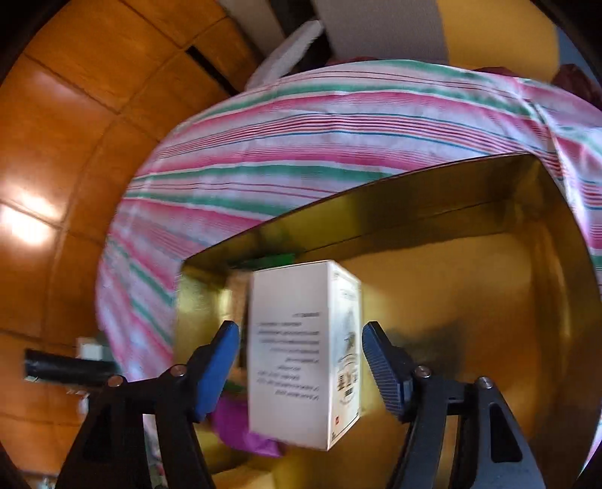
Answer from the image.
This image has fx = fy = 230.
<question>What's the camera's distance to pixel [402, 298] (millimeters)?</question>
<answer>137</answer>
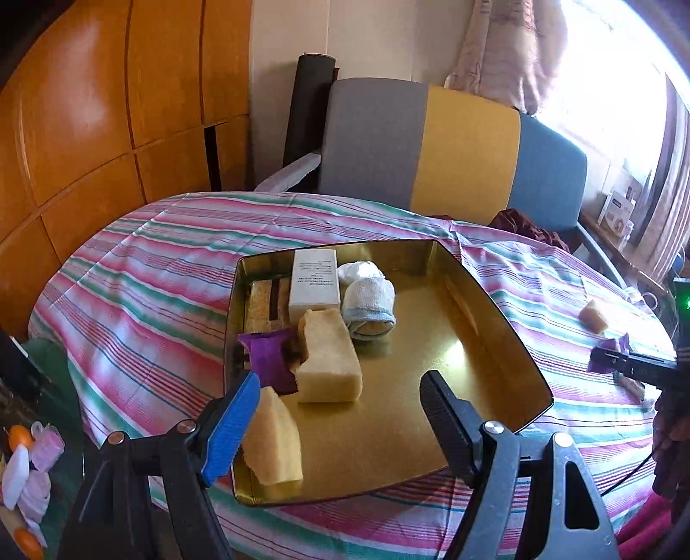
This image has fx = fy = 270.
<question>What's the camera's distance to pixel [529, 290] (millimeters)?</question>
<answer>373</answer>
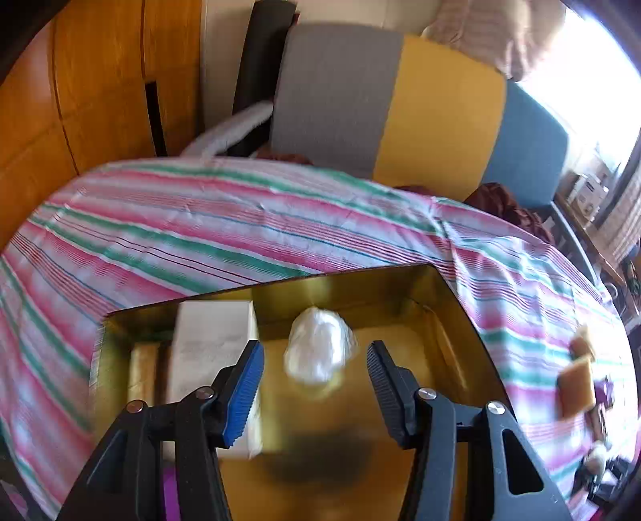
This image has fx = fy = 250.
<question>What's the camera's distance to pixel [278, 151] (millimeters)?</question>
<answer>779</answer>
